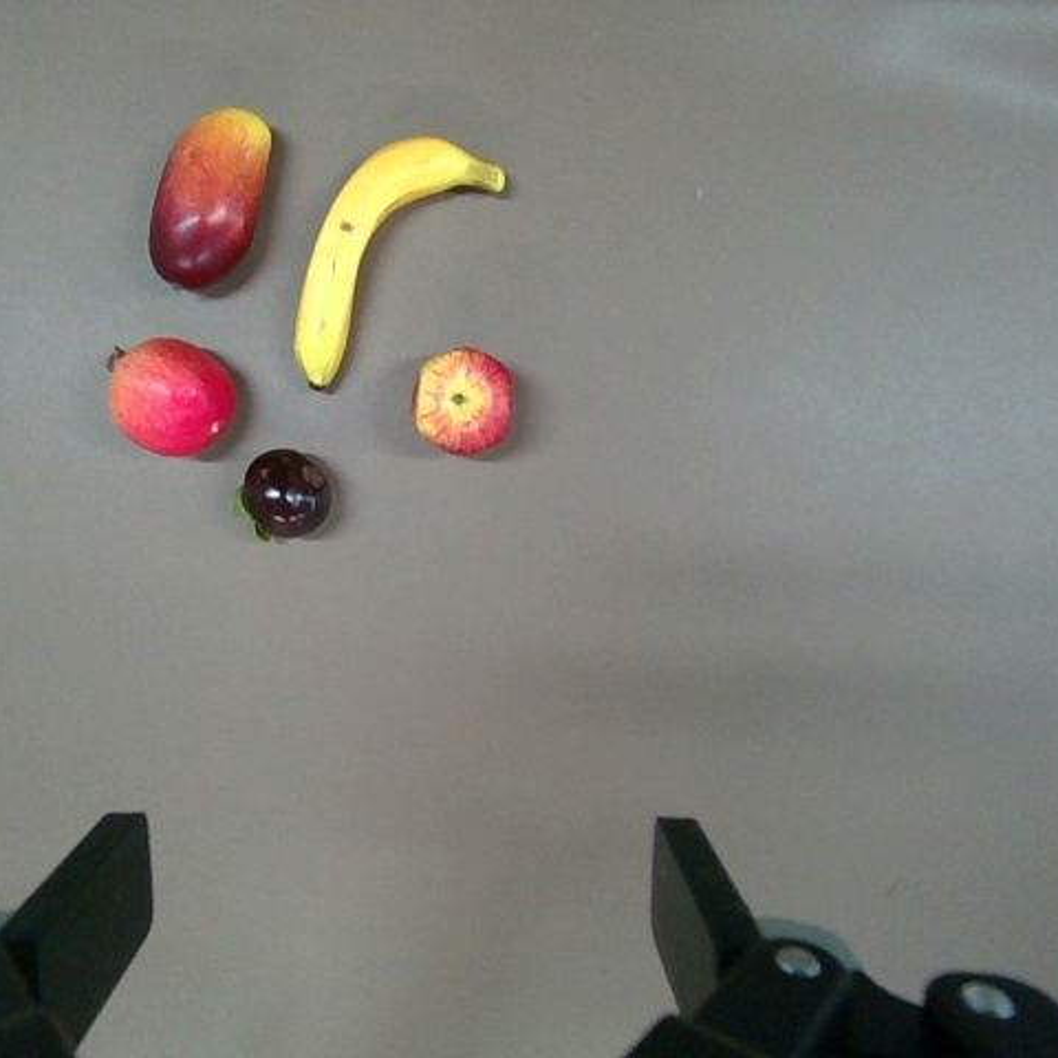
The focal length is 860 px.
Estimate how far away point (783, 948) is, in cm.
10.7
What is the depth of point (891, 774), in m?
0.625
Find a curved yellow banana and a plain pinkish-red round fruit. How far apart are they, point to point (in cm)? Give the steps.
Curved yellow banana: pixel (419, 166), depth ≈ 55.8 cm
Plain pinkish-red round fruit: pixel (170, 391), depth ≈ 54.4 cm
Offset across the image ≈ 21.8 cm
Depth offset = 55.8 - 54.4 = 1.4 cm
Straight-line distance = √(offset across the image² + depth offset²) = √(21.8² + 1.4²) = 21.8 cm
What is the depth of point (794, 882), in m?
0.636
